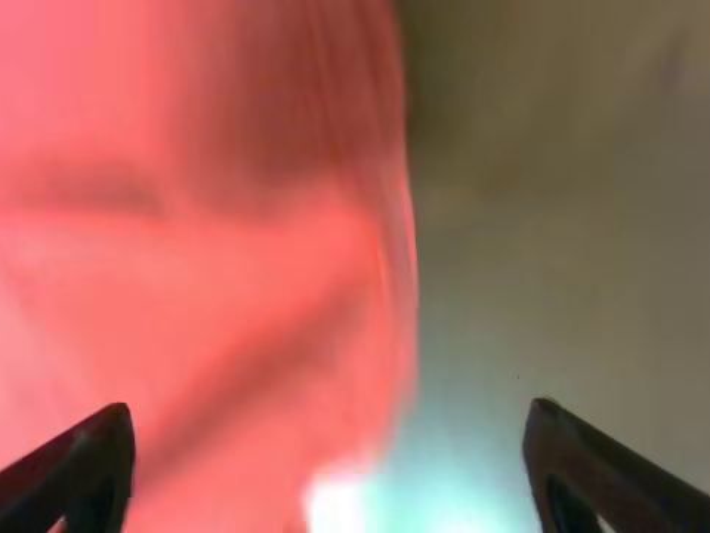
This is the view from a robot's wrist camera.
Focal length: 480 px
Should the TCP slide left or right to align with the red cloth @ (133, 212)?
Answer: Relative to the gripper, the red cloth @ (133, 212) is on the left.
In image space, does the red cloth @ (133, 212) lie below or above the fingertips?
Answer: In the picture, the red cloth @ (133, 212) is above the fingertips.
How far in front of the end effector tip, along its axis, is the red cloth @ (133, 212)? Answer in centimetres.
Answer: The along-axis distance from the fingertips to the red cloth @ (133, 212) works out to 11.5 centimetres.
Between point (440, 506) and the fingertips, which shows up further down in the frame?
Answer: Point (440, 506) is further down in the frame.
